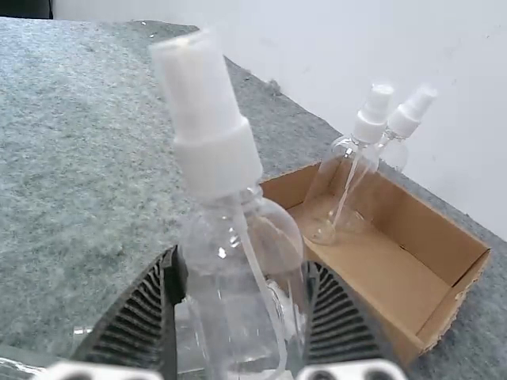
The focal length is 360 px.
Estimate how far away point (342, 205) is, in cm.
31.2
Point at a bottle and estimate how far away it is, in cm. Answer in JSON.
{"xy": [351, 160], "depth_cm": 28.1}
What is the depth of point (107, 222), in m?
0.28
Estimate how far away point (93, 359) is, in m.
0.07
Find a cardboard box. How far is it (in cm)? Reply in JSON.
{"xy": [413, 265], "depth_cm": 34.1}
